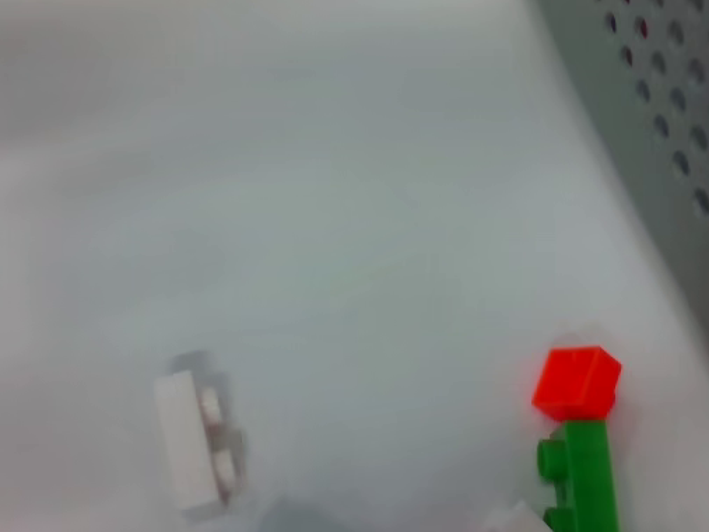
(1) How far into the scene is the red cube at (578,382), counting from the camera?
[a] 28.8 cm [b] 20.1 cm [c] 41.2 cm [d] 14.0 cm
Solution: b
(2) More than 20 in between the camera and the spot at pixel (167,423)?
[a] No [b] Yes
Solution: a
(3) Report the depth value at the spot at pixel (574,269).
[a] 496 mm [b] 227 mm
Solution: b
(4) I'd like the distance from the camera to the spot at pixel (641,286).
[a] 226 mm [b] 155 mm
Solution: a
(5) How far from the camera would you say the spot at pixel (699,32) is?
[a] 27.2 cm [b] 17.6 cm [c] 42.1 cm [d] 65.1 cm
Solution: b
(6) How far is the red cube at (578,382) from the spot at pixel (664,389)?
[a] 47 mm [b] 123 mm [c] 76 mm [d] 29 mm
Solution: d
